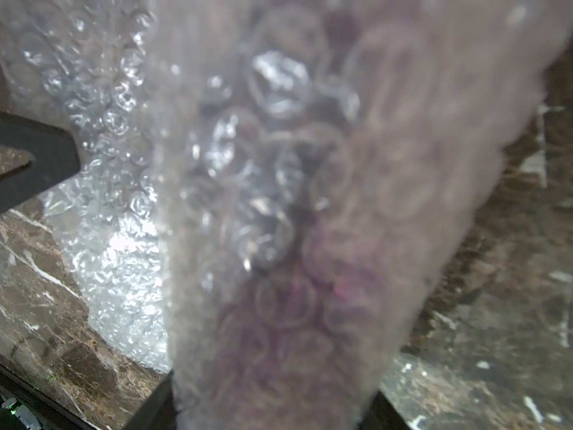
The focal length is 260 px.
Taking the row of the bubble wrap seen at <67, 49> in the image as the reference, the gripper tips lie below it.
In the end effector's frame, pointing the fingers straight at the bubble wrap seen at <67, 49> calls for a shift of 0.08 metres left and 0.10 metres up.
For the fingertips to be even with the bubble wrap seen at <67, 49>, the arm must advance 0.06 metres.
